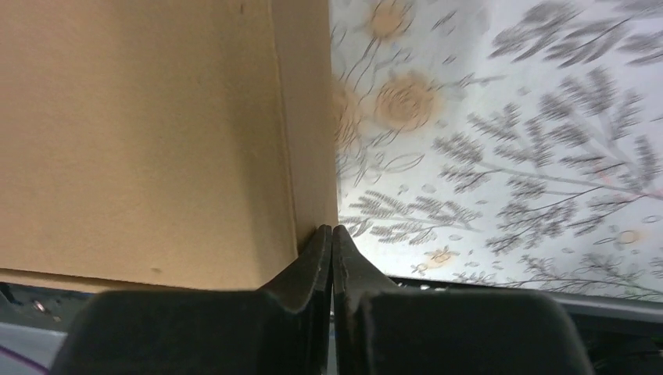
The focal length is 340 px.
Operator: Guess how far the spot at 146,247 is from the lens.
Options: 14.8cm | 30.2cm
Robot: 14.8cm
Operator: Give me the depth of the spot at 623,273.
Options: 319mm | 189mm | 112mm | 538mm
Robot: 189mm
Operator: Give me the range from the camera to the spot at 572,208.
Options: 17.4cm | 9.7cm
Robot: 17.4cm
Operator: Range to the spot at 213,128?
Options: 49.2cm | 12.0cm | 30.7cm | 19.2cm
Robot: 12.0cm
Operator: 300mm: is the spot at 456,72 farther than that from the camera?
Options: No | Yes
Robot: No
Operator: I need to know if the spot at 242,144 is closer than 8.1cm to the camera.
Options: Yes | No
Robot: No
